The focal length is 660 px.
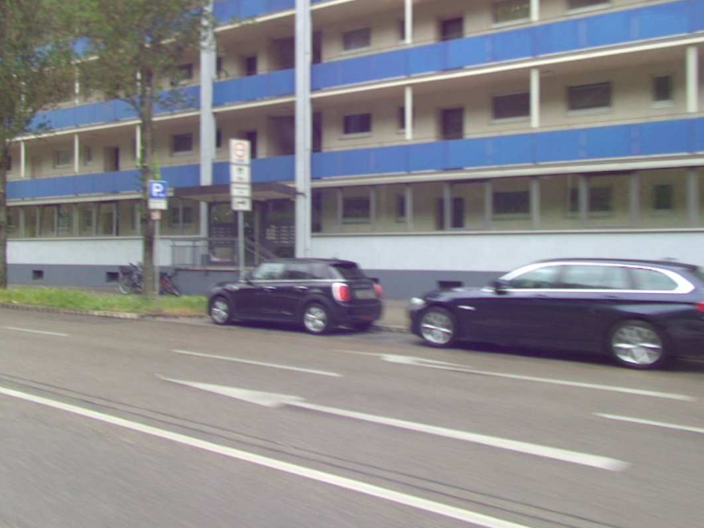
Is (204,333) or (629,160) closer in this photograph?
(204,333)

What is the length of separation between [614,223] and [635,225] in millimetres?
466

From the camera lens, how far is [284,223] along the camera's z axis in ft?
65.8

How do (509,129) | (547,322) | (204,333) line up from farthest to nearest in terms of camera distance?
(509,129), (204,333), (547,322)

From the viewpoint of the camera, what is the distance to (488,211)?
684 inches

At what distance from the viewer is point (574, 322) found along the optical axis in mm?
9494

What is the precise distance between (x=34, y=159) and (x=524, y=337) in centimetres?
2553

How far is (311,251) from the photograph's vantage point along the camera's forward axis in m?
19.8

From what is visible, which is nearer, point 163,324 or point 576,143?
point 163,324

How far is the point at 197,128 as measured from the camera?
23.7 metres

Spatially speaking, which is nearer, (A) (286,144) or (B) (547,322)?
(B) (547,322)

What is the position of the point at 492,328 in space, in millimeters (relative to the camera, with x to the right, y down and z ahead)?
(2086, 928, 10164)

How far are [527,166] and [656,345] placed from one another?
391 inches

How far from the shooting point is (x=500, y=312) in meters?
10.1

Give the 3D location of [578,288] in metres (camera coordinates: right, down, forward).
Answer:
(3.15, 0.33, 9.50)

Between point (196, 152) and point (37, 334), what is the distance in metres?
12.9

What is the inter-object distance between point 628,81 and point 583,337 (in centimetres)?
997

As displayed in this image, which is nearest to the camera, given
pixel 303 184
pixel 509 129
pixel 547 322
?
pixel 547 322

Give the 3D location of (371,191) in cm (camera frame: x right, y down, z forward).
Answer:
(59, -217, 2036)

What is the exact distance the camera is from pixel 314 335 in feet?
40.3

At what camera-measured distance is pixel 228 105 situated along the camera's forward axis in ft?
70.1

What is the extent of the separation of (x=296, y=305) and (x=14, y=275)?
19.2 m

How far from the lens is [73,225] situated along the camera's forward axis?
88.5 feet
